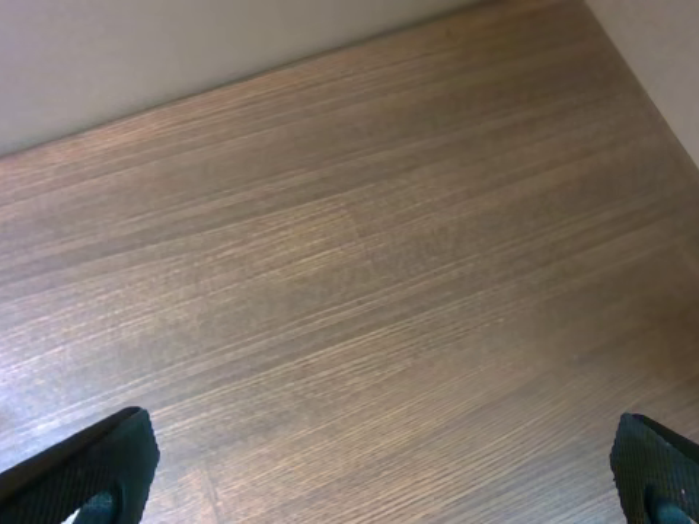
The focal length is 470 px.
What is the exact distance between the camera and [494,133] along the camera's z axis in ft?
1.39

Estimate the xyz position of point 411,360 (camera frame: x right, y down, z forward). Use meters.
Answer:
(0.048, 0.075, 0.360)

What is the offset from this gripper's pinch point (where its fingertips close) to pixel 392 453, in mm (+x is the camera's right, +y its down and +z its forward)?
(25, 104, 246)

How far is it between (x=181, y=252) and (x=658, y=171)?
1.399 feet

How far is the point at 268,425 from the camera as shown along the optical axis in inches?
13.61

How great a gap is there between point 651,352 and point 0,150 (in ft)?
1.82

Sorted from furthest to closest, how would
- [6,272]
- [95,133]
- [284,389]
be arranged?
1. [95,133]
2. [6,272]
3. [284,389]

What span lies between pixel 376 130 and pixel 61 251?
0.27m

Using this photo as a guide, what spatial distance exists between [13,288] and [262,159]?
0.21 meters

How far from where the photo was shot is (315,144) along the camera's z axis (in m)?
0.41

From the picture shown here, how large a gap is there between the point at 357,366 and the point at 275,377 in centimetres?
6.1

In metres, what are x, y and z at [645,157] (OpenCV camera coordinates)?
(0.276, -0.097, 0.418)

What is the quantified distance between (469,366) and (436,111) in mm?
229

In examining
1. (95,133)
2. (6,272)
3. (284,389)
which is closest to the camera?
(284,389)

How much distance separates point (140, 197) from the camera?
1.301 feet

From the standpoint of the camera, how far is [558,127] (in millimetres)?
425

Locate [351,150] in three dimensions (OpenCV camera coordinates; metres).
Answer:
(0.003, -0.097, 0.413)

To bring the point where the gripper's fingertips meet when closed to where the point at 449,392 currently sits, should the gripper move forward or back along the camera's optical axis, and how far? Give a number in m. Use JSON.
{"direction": "forward", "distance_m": 0.259}

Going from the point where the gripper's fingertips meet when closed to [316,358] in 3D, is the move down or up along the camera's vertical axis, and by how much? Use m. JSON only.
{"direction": "down", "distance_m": 0.039}

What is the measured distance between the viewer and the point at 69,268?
1.240 ft

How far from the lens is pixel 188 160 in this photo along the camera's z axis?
407mm

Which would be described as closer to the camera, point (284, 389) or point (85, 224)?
point (284, 389)

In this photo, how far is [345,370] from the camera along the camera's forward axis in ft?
1.17

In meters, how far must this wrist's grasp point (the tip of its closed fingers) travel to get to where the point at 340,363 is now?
0.27

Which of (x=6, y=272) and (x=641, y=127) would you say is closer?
(x=6, y=272)

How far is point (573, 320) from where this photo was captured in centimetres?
37.2
